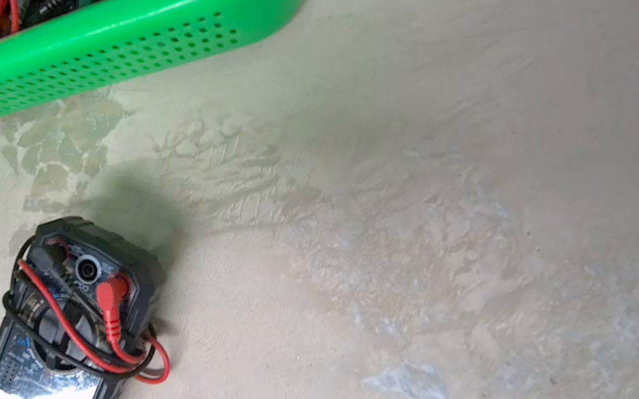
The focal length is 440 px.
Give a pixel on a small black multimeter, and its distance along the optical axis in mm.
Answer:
[67, 351], 189 mm

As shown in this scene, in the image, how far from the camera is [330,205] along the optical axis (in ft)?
0.73

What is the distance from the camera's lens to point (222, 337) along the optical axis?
220mm

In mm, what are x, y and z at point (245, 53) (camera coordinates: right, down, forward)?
(-42, -76, 244)

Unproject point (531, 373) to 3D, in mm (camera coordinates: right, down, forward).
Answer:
(80, 65, 202)

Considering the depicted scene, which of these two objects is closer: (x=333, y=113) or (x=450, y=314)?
(x=450, y=314)

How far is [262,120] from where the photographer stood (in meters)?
0.24

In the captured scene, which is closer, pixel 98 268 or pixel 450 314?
pixel 98 268

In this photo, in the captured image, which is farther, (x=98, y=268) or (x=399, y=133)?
(x=399, y=133)

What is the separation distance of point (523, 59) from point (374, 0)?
0.07m

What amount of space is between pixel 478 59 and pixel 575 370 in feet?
0.41

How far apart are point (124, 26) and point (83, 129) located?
13.5cm

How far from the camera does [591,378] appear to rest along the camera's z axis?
0.20 m

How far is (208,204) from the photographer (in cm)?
23.3

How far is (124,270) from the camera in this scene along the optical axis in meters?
0.19

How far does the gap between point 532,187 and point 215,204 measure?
14.2cm

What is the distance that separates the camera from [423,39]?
0.758 feet

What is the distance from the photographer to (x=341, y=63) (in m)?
0.23
